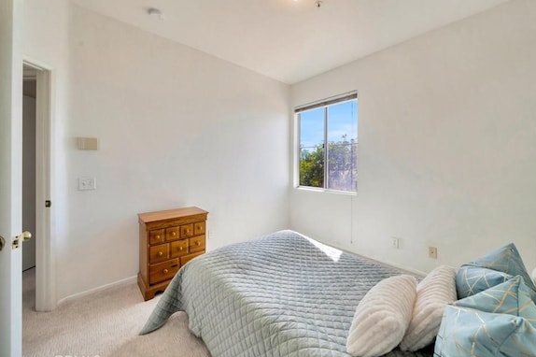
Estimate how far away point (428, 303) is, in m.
0.892
